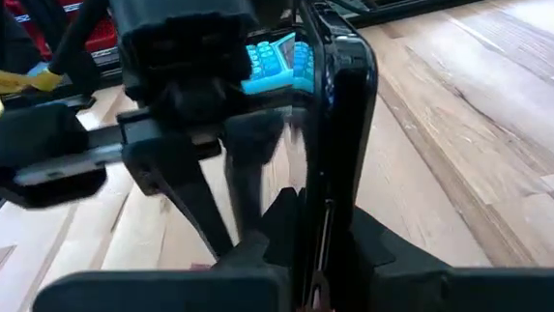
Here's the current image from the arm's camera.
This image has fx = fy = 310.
Input: How far does the surface at column 449, row 89 lie from the point of view of this shot, in cm? Answer in JSON.
Output: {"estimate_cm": 28.8}
Input: How far away does the surface at column 182, row 300 sit from the point where this was shot, in cm? Answer in JSON.
Output: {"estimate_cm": 3.4}
Input: Distance, the surface at column 42, row 176 to the surface at column 148, row 177, in cm? Answer in JSON.
Output: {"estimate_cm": 4.9}
Input: Estimate the distance that separates the surface at column 182, row 300 and the surface at column 449, row 89. Report lengths in cm. Answer in JSON.
Output: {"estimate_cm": 31.6}
